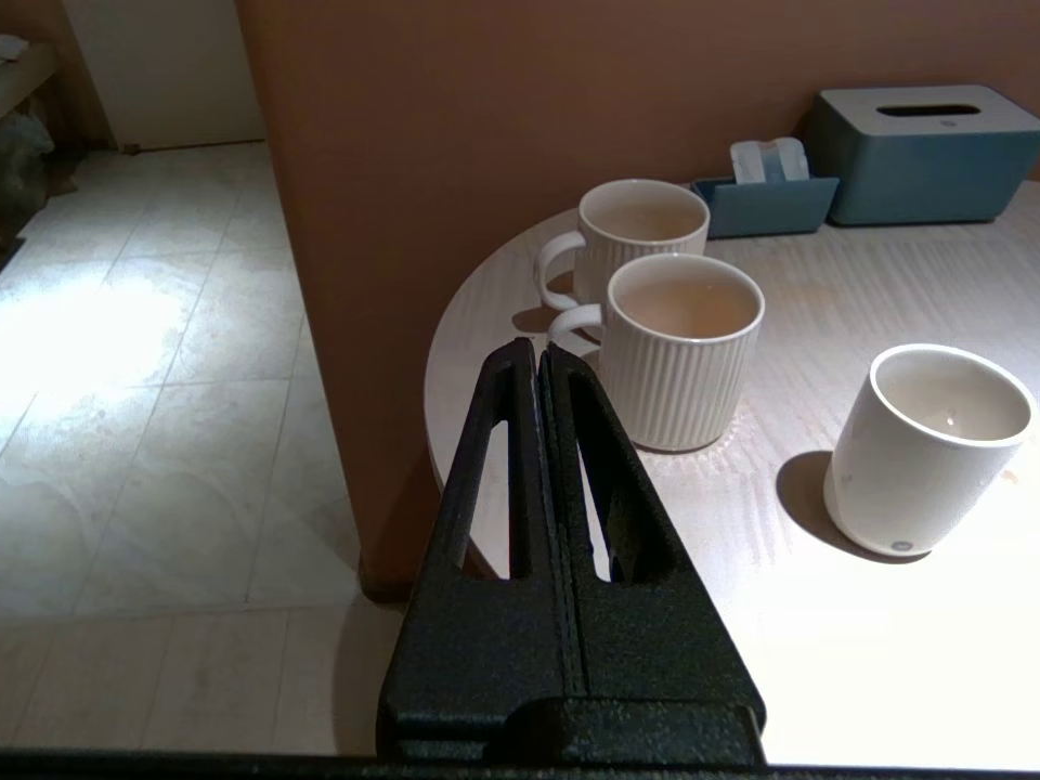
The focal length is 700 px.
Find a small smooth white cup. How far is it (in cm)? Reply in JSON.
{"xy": [927, 449], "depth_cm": 32.9}
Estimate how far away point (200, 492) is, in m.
1.321
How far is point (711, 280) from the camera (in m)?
0.455
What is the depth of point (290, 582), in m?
1.185
